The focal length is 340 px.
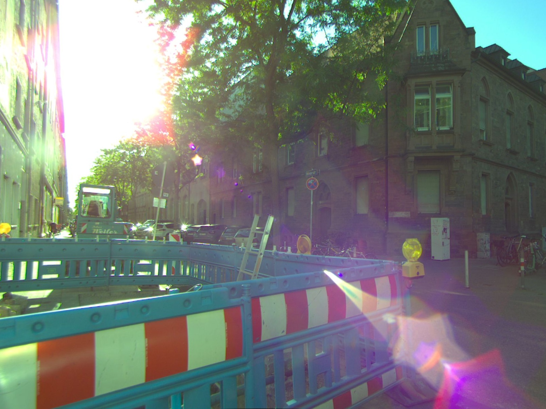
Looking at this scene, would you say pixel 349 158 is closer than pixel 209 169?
Yes

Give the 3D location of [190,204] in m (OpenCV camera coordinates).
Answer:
(-10.68, -0.01, 43.17)

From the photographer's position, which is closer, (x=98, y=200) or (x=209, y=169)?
(x=98, y=200)

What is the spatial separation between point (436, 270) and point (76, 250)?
1054 cm

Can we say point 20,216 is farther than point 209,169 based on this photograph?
No

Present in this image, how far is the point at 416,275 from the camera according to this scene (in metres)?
10.3

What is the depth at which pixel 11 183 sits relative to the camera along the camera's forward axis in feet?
35.4

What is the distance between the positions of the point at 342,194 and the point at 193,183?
1045 inches

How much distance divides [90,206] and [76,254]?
12.0 feet

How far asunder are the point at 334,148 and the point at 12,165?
15296mm

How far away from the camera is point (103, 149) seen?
45946 mm

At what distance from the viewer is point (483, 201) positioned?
17472mm

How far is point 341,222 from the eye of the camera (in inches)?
758

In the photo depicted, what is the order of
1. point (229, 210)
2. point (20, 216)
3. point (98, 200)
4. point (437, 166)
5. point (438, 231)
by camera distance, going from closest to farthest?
point (98, 200), point (20, 216), point (438, 231), point (437, 166), point (229, 210)

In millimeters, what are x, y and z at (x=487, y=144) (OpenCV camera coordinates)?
(10899, -2961, 17463)

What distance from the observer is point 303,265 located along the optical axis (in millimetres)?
12342

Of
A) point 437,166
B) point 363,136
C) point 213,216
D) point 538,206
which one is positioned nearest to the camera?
point 437,166

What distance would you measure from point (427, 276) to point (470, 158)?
350 inches

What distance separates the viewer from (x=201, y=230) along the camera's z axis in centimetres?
2193

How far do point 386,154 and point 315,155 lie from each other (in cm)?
563

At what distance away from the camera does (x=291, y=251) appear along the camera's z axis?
435cm

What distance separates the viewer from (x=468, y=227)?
51.1 ft

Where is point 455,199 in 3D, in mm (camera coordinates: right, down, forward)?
(8421, -197, 15798)
